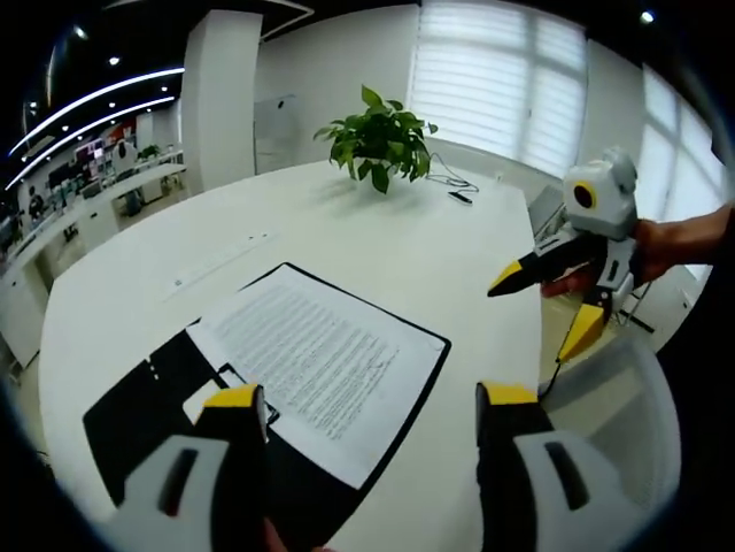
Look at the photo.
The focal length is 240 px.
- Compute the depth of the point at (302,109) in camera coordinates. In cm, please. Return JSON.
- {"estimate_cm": 245.1}
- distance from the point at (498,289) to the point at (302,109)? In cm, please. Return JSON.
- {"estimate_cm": 321.8}
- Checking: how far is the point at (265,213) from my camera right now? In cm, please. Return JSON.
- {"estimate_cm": 62.7}
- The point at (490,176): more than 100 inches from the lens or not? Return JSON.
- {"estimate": false}
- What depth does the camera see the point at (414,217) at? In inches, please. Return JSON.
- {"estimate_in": 26.6}
